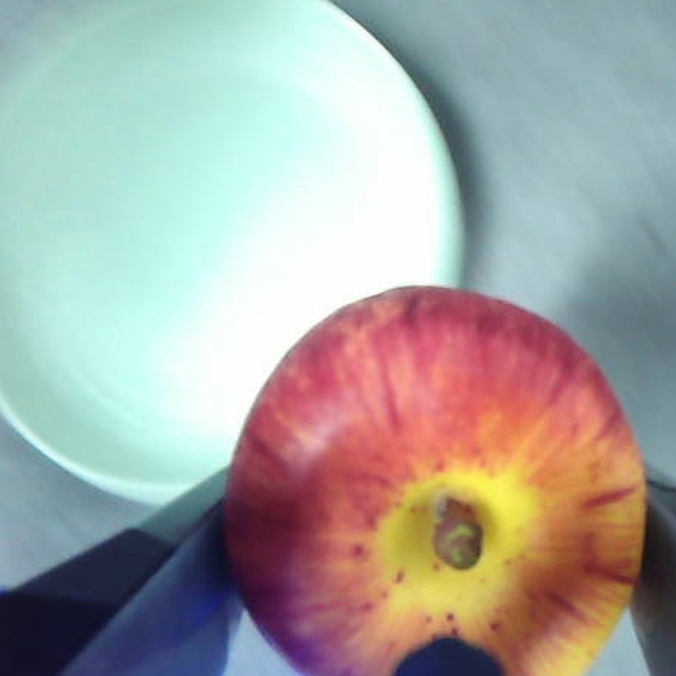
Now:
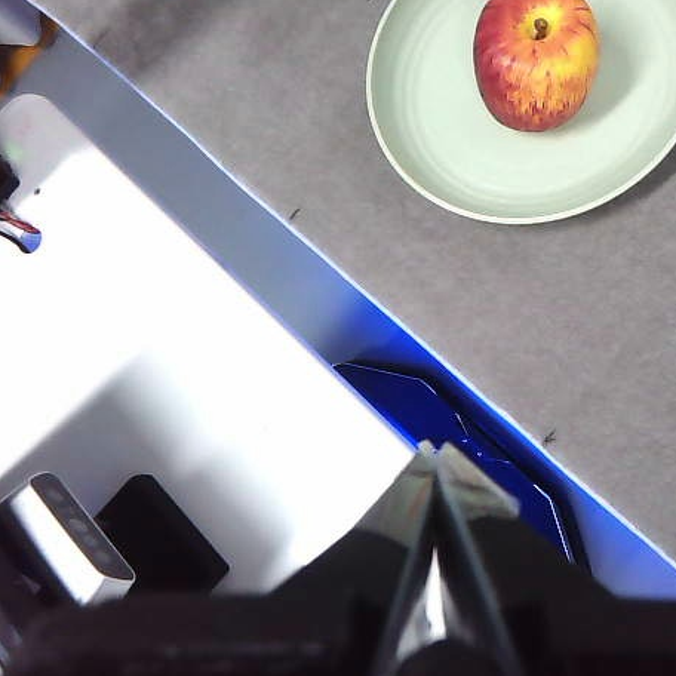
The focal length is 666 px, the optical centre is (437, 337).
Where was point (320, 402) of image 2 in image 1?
out of view
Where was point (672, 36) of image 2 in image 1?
[412, 163]
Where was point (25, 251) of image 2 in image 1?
out of view
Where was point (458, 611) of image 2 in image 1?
on the gripper
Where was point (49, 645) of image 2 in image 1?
on the gripper
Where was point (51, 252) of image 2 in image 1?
out of view
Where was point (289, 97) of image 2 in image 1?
out of view
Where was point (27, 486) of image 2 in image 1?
out of view
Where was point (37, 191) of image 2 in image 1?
out of view
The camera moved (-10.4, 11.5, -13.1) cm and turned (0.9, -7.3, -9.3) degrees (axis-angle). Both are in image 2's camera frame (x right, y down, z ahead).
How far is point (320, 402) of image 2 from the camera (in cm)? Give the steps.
Match in image 1: out of view, so can't triangulate
Depth by eye ≈ 41.6 cm
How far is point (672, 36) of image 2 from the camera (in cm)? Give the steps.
Match in image 1: (412, 163)
Lens distortion: small
Corrected for the turn = (412, 163) rotated by (-0.9, 7.3, 9.3) degrees = (524, 178)
Disparity in x = 524 - 672 = -148 px
Pixels from centre = 524 - 437 = 87 px
Depth = (focal length * move right - pixels from centre * move ahead) / disparity = (666 * (-10.4) - 87 * (-13.1)) / (-148) = (-6926.4 - (-1139.7)) / (-148) = -5786.7 / (-148) = 39.1 cm
